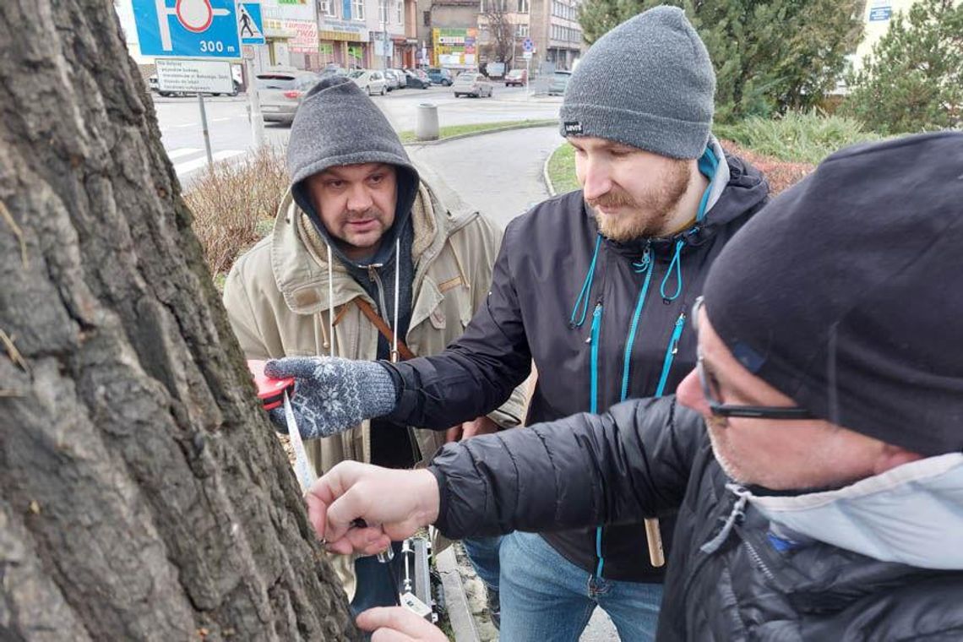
Determine the distance from the knit glove at pixel (332, 393) to the eyeglasses at pixel (731, 408). Give it in centimetres. Return JSON.
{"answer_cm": 53.0}

Tell me how much more distant the knit glove at pixel (332, 393) is than the eyeglasses at pixel (731, 408). Give it in centimetres. Return JSON.
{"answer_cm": 35.2}

quick q: the spot at pixel (826, 251) under 200 cm from the cam? Return JSON.
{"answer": true}

distance camera the spot at pixel (457, 469)
Give it in centimetres. Return JSON.
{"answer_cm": 97.6}

How far is the spot at pixel (162, 443) from me, looking through this camera? Give it in centimetres. Return JSON.
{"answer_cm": 61.6}

What is the true 3D distance from the spot at pixel (826, 251) to the spot at pixel (457, 469)? Give it in centimetres. Return JSON.
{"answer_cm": 46.3}

